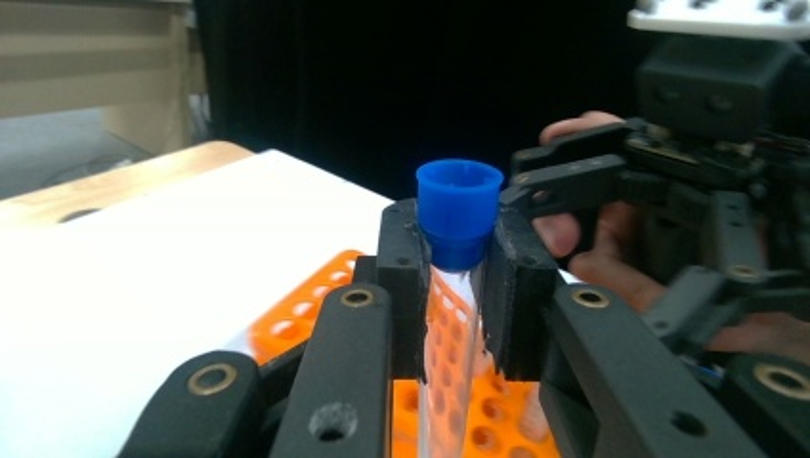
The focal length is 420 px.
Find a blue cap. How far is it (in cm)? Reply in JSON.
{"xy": [451, 220], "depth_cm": 8.9}
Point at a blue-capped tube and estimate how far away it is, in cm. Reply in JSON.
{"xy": [451, 329], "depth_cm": 9.6}
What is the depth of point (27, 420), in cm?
23.2
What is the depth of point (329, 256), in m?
0.413
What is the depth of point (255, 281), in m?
0.363
